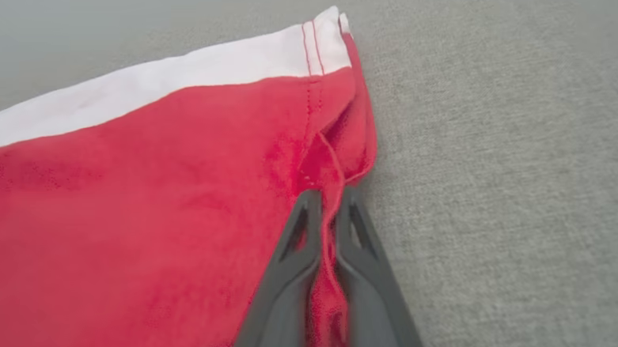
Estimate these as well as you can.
hey which is further back, the spot at (445, 99) or the spot at (473, 168)
Tell me briefly.
The spot at (445, 99) is more distant.
Report the depth value at the spot at (597, 13). In mm, please. Tell me briefly.
161 millimeters, roughly.
Please tell me the depth of the spot at (299, 279) as seen from the camera. In mm, please. Tell me briefly.
The spot at (299, 279) sits about 74 millimeters away.
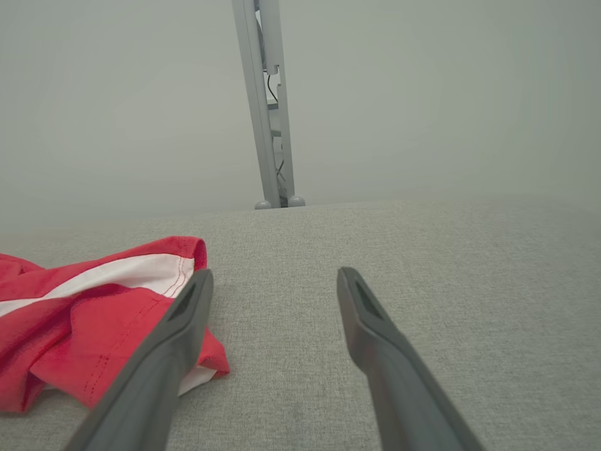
hey which is further back, the spot at (513, 17) or the spot at (369, 349)
Tell me briefly.
The spot at (513, 17) is more distant.
Report the depth value at the spot at (354, 325). In mm, please. Tell me briefly.
86 millimeters, roughly.
Please tell me the depth of the spot at (152, 176) as seen from the camera. In mm, please. Tell me briefly.
The spot at (152, 176) sits about 665 millimeters away.
